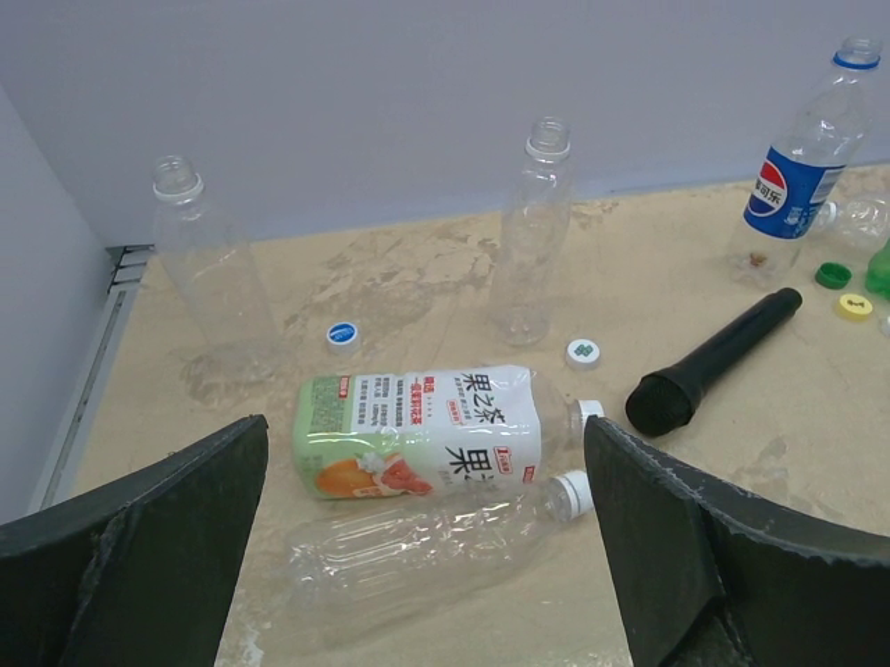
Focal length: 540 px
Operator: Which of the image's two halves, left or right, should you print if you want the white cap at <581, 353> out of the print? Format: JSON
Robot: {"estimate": "left"}
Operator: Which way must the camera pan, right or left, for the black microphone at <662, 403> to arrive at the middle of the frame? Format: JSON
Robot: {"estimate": "right"}
